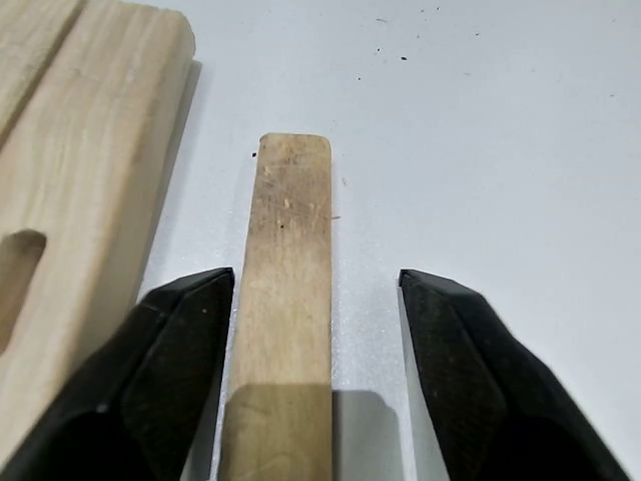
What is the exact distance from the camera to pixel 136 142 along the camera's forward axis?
93 mm

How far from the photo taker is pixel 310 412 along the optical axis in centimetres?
7.3

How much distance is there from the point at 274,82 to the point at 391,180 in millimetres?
65

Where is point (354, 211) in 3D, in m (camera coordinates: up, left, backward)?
(0.016, -0.012, -0.104)

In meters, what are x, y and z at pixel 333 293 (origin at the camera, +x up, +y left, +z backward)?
(-0.011, -0.005, -0.096)

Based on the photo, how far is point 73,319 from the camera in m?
0.071

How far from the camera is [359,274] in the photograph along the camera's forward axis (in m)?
0.097

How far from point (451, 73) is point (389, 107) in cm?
3.9

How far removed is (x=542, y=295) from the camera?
0.097 meters

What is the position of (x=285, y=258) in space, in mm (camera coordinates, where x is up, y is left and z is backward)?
(0, 10, -90)

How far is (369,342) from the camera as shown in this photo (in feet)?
0.296

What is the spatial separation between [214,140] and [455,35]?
129 mm

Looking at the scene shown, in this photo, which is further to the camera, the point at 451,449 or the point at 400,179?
the point at 400,179

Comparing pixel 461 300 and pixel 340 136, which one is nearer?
pixel 461 300

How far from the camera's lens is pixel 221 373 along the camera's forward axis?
0.090 metres

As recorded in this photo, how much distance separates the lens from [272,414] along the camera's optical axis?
0.238 ft

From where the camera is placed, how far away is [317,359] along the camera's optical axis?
7.9 centimetres

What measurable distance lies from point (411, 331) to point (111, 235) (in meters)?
0.088

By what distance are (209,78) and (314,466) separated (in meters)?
0.142

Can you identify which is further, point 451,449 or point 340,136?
point 340,136

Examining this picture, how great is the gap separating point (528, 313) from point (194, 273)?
104 mm
